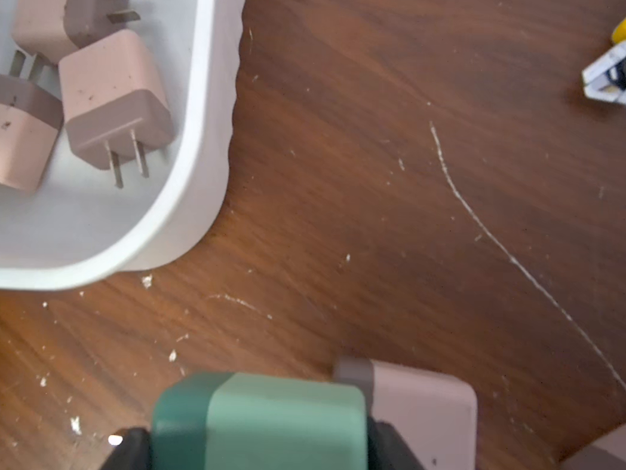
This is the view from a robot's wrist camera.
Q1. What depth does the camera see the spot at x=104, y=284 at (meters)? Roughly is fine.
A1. 0.18 m

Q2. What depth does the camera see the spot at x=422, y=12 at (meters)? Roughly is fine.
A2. 0.20 m

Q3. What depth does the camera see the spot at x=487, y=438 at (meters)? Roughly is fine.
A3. 0.16 m

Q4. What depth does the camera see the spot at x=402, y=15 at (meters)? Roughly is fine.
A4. 0.20 m

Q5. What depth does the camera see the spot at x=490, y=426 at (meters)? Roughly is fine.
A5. 0.16 m

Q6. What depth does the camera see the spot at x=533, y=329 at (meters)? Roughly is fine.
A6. 0.17 m

